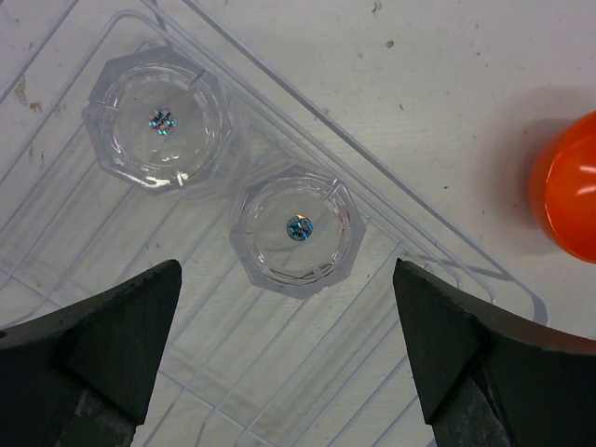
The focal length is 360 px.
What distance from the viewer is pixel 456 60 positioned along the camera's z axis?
279 millimetres

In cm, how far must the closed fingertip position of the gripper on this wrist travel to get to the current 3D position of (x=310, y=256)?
3.7

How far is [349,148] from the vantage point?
0.281 m

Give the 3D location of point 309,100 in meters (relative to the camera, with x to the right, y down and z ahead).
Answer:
(0.004, -0.095, 0.273)

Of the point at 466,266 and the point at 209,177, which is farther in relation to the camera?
the point at 466,266

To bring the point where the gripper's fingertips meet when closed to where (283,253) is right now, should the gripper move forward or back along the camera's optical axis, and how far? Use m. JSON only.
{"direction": "forward", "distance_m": 0.032}

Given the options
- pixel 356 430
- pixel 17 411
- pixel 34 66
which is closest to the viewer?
pixel 17 411

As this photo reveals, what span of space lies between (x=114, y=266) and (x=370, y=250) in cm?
20.2

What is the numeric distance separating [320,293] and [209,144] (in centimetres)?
17.1

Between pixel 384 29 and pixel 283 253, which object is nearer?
pixel 283 253

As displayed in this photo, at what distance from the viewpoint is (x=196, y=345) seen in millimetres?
296

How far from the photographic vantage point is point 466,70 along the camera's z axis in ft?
0.921

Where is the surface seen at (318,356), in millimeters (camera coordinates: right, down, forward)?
(12, 111, 309)

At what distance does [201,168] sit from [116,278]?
162 mm

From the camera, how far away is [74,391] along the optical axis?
8.0 centimetres

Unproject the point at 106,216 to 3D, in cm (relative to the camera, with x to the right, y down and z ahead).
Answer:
(-14.9, -0.7, 27.3)

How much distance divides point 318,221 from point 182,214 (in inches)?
5.51

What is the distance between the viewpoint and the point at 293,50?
26.6cm

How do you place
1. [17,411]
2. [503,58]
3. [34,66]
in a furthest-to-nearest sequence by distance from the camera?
[503,58] > [34,66] > [17,411]

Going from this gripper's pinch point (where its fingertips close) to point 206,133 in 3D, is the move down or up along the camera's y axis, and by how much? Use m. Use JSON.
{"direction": "up", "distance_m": 0.068}

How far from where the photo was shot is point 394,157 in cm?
28.7

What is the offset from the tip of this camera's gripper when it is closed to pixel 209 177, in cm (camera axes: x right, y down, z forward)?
(-3.7, -4.8, 2.5)

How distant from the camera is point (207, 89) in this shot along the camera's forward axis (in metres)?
0.165

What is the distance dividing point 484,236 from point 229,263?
21.4 cm

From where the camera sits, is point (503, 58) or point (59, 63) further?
point (503, 58)

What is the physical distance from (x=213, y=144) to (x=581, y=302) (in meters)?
0.350

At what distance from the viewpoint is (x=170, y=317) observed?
0.459 ft
